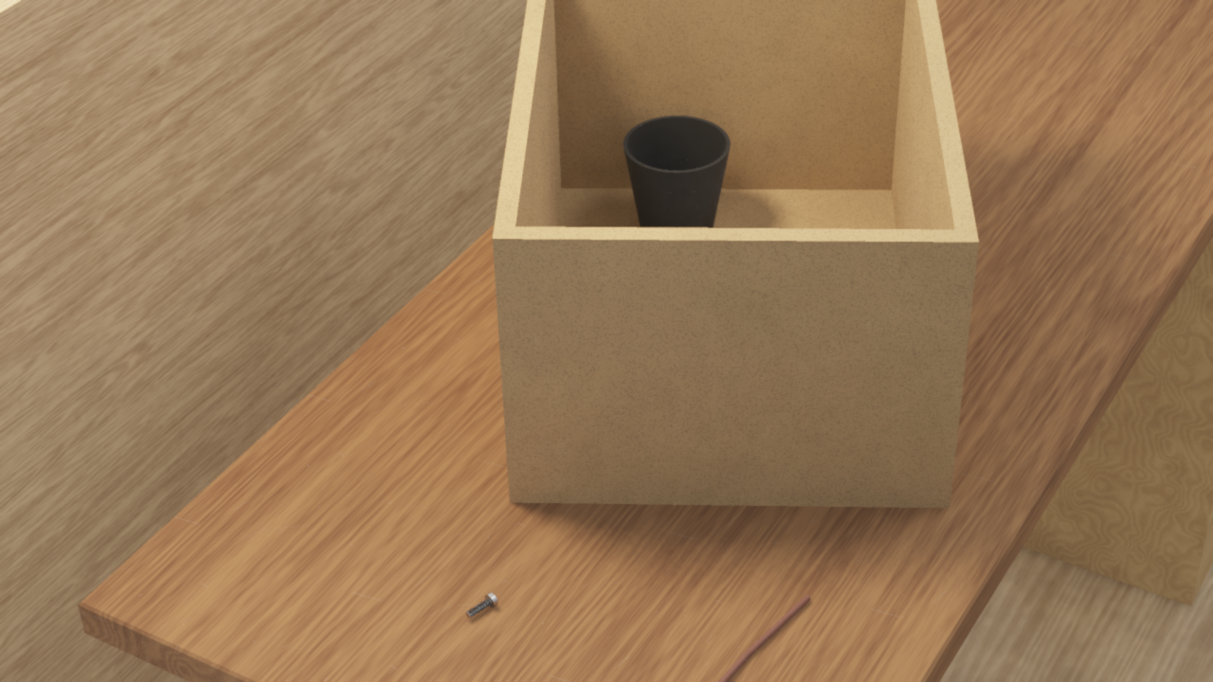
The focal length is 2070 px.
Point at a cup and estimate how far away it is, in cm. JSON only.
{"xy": [677, 152], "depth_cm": 167.5}
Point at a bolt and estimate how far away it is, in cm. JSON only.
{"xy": [483, 604], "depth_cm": 133.4}
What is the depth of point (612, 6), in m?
1.620
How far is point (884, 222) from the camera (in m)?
1.677
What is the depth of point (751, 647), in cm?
130.3
